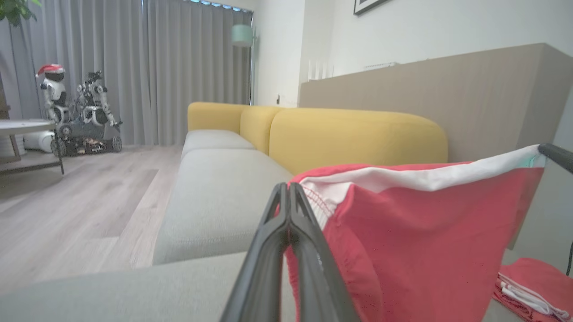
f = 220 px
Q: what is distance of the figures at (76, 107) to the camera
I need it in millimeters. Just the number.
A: 2592
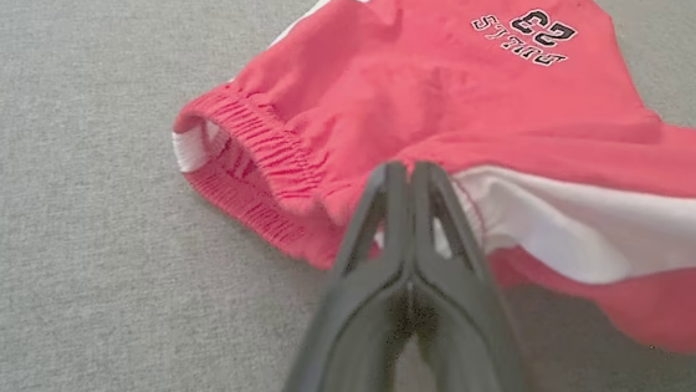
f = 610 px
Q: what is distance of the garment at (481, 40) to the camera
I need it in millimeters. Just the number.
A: 346
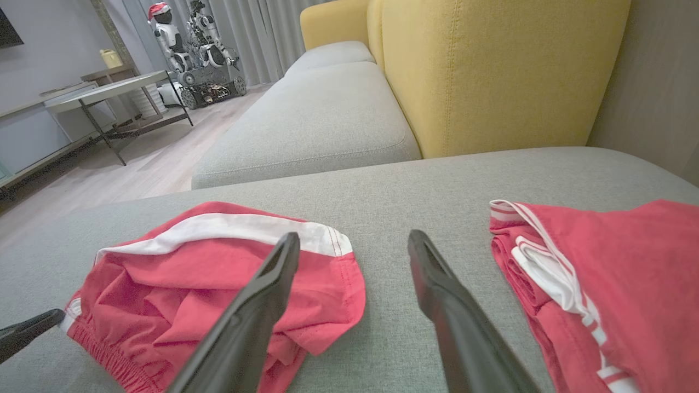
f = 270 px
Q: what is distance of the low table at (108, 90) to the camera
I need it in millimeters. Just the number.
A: 1704
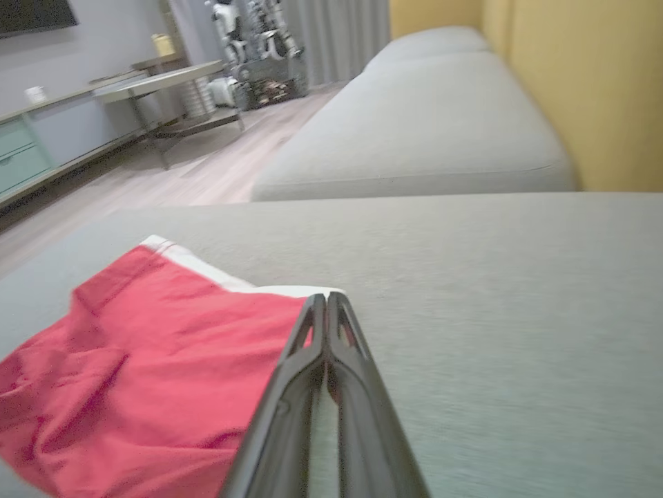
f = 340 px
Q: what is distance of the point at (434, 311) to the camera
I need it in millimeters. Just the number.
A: 235
